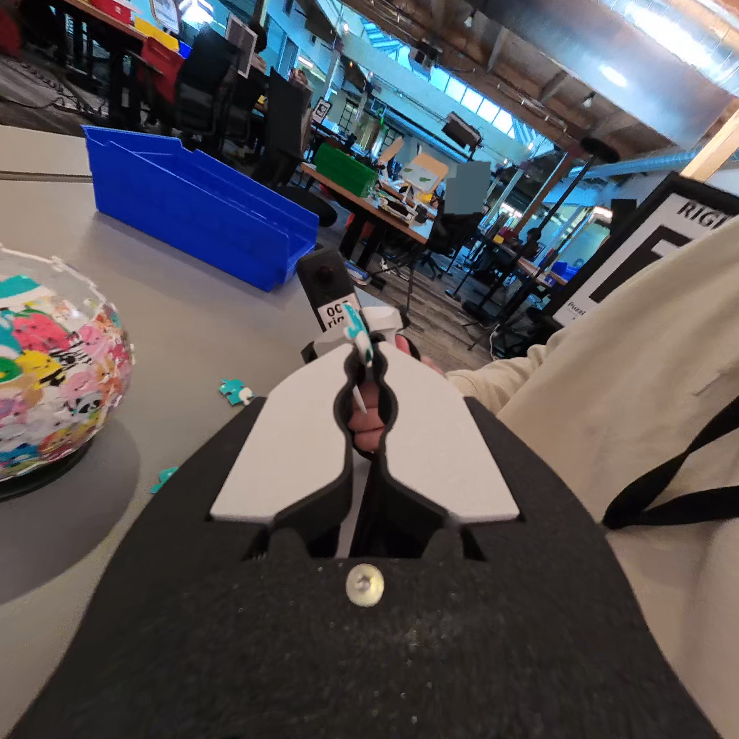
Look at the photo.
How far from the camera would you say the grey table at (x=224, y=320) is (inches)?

15.7 inches

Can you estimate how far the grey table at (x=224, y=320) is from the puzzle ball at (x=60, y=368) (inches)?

10.4 inches

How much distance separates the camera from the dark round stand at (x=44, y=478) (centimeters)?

19.2 centimeters

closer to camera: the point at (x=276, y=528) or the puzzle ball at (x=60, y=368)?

The point at (x=276, y=528)

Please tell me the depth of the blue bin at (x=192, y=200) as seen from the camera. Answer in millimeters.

426 millimeters

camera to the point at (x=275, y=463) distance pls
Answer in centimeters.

7.4 centimeters

